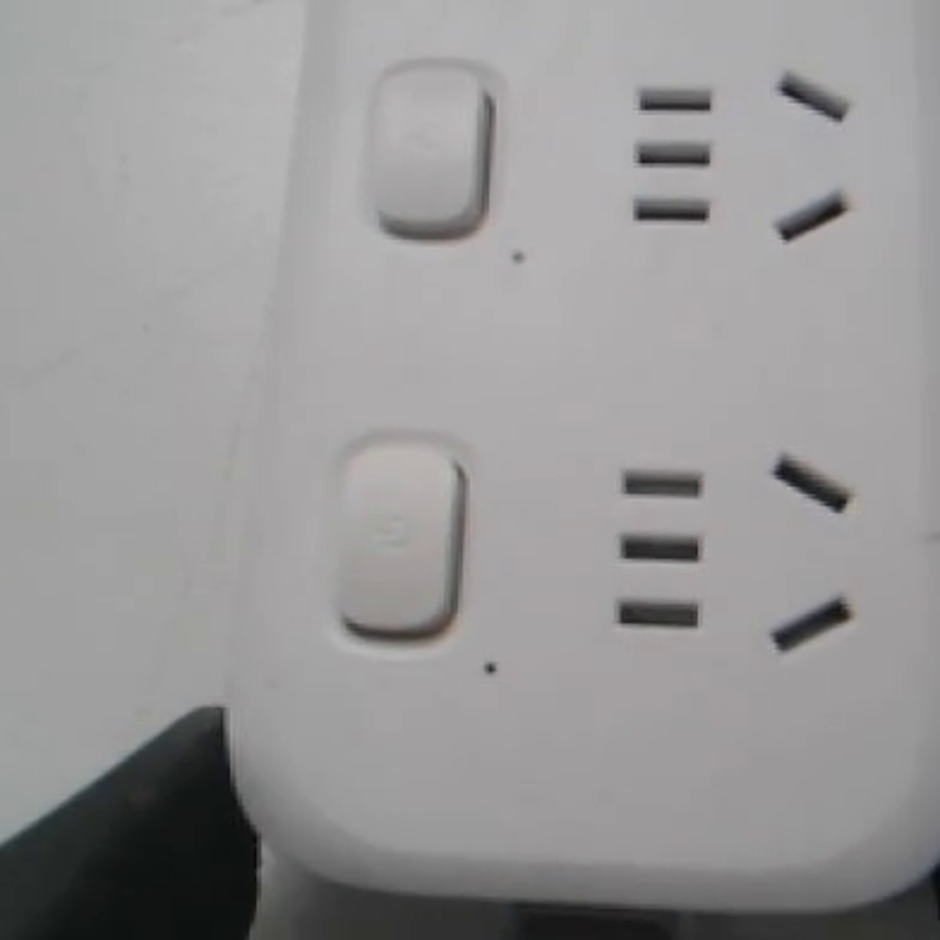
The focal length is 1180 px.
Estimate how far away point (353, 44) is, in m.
0.11
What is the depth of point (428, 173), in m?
0.11
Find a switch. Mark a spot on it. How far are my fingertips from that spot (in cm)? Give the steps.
Where the fingertips would meet: pixel (606, 837), depth ≈ 12.0 cm
Switch: pixel (432, 109), depth ≈ 11.0 cm
Forward = object depth - fingertip depth = 11.0 - 12.0 = -1.0 cm
Right of the fingertips ≈ -1.6 cm
Down from the fingertips ≈ -7.0 cm
Total distance = sqrt(forward^2 + right^2 + down^2) = sqrt((-1.0)^2 + (-1.6)^2 + (-7.0)^2) = 7.2 cm
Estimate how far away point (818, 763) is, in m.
0.09
